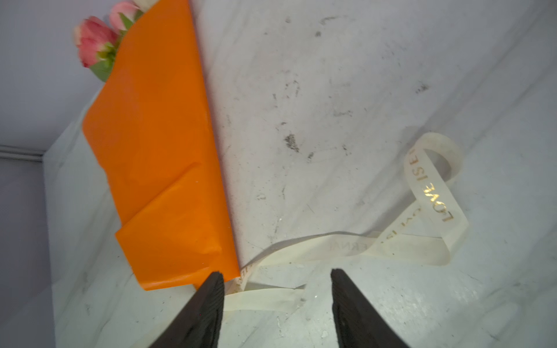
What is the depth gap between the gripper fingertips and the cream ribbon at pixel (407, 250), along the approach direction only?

8.1 cm along the approach axis.

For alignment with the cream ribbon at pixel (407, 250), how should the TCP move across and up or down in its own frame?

You'd move 13.8 cm right and 7.4 cm down.

